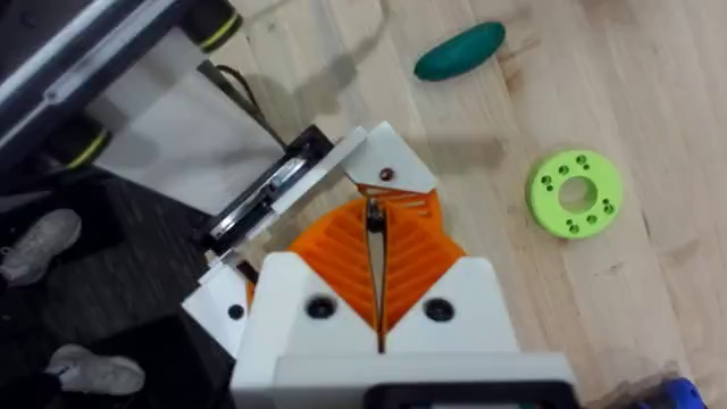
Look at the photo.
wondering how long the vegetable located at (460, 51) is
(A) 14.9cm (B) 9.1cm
B
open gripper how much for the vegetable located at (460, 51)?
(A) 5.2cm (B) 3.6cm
B
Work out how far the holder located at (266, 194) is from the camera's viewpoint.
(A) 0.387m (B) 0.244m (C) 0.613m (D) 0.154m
B
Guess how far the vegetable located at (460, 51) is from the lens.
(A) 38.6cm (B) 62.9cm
A
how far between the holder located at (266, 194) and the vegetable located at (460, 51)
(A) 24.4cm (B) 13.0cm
A
